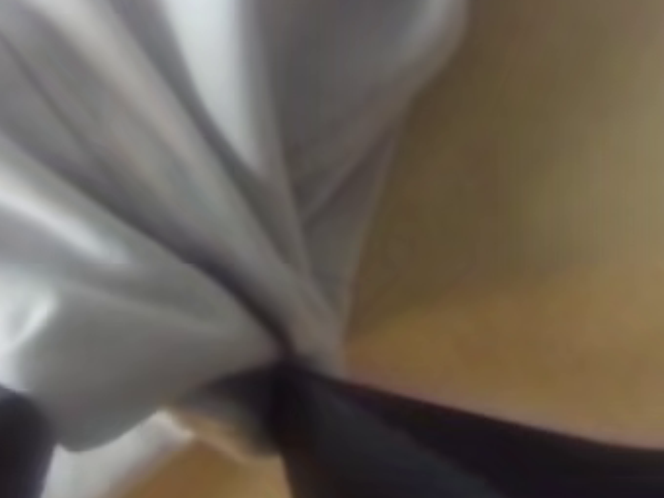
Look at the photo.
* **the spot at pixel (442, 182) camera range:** 133 mm
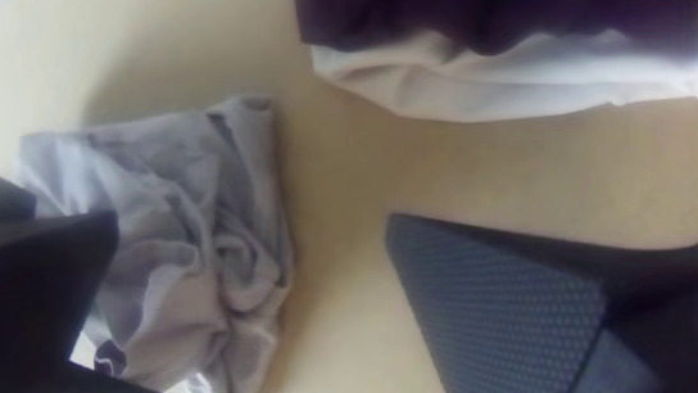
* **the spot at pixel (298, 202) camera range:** 262 mm
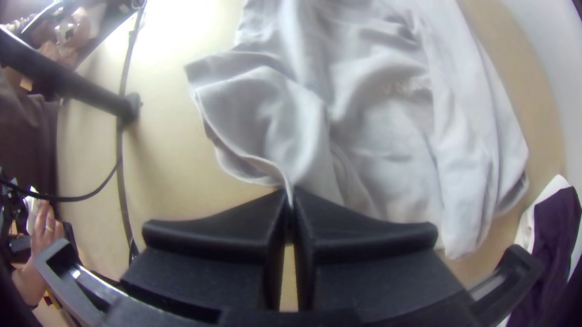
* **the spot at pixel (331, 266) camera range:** 39 mm
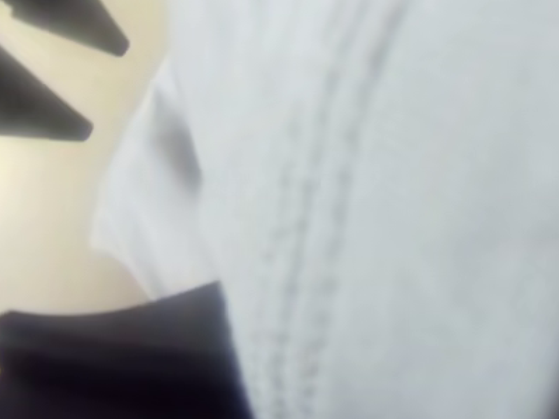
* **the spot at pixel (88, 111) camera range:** 365 mm
